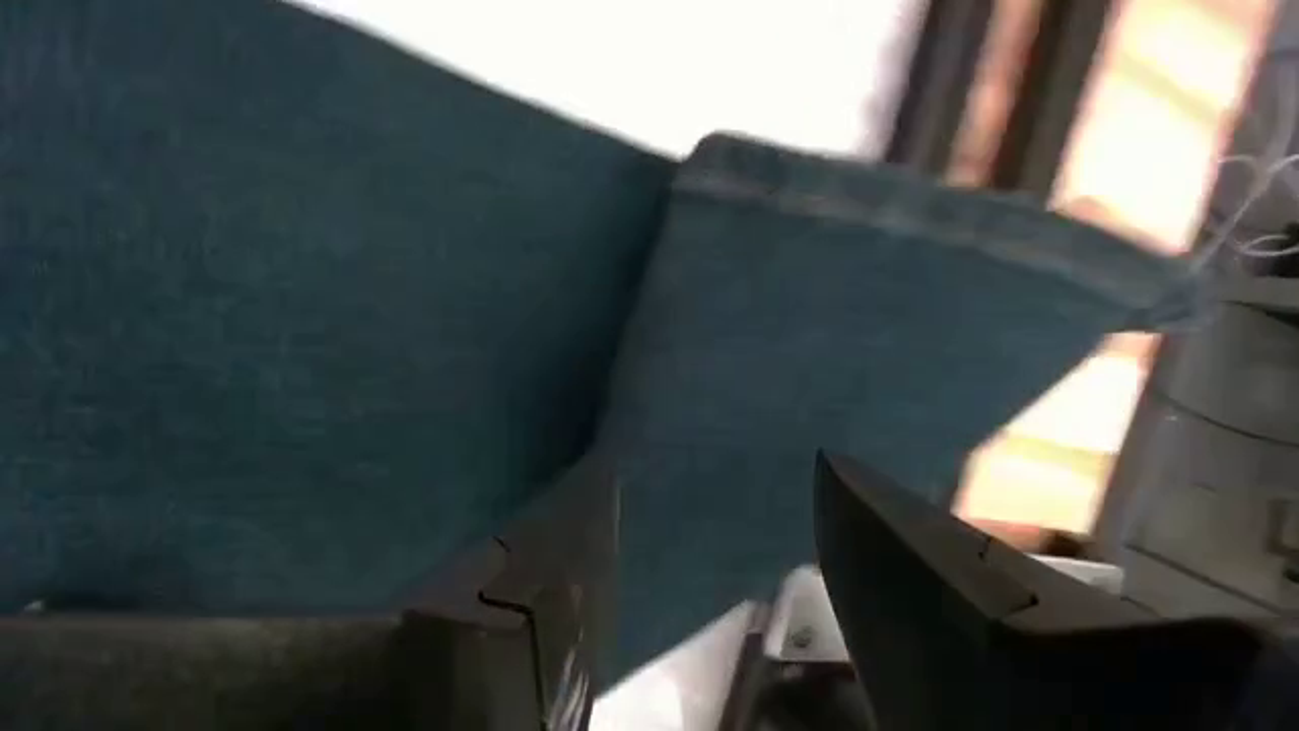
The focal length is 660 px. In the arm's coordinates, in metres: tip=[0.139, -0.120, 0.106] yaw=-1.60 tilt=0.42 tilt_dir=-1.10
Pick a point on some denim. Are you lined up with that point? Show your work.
Denim: pixel (335, 254)
Going straight down, the gripper lands at: (560, 374)
Gap right in the image ≈ -0.062 m
Gap up in the image ≈ 0.037 m
Image right, in the arm's axes = (cos(yaw), sin(yaw)) = (cos(-1.60), sin(-1.60)) = (-0.029, -1.000)
Image up, in the arm's axes = (-sin(yaw), cos(yaw)) = (1.000, -0.029)
Move = gap right * image right + gap up * image up = -0.062 * (-0.029, -1.000) + 0.037 * (1.000, -0.029) = (0.039, 0.061) m
Target = tip + move = (0.139, -0.120) + (0.039, 0.061) = (0.178, -0.059) m
Distance to move = sqrt(0.039^2 + 0.061^2) = 0.072 m
Lined up (within 0.02 m)? 0.072 >= 0.02, so no
